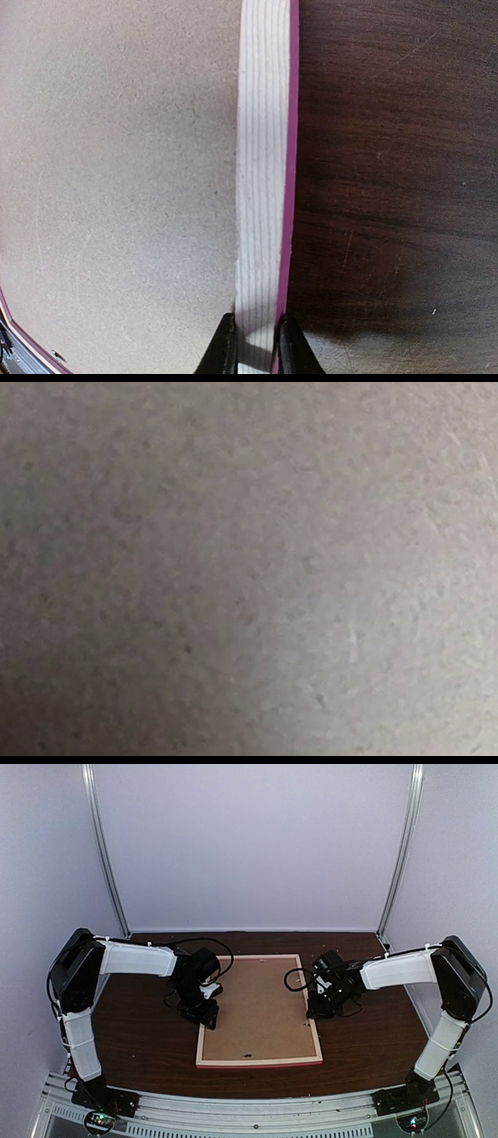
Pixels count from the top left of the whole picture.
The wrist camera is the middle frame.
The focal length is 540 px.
Let me know the depth of the spot at (10, 518). (Unit: inches) A rough figure will do. 2 in.
Distance of the spot at (27, 639) from the lens, in inches? A rough figure will do. 2 in.
does the spot at (425, 494) sit further than 1.8 in away from the lens Yes.
How much is the distance from the spot at (37, 668) to the board at (212, 550), in inches? A rough figure will do. 1 in.
